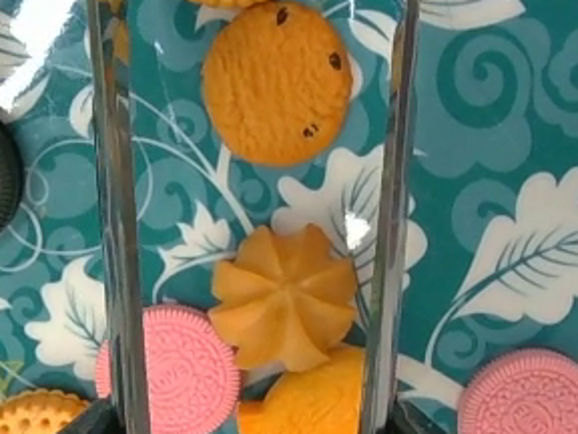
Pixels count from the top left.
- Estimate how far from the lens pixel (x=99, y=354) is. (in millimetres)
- 233 mm
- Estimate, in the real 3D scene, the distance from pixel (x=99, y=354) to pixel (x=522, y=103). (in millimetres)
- 144 mm
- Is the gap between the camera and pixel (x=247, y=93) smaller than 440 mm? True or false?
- True
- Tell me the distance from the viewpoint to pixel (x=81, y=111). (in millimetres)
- 224 mm
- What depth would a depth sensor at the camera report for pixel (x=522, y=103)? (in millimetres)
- 230 mm
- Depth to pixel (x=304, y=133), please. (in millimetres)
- 222 mm
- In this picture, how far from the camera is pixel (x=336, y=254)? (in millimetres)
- 234 mm
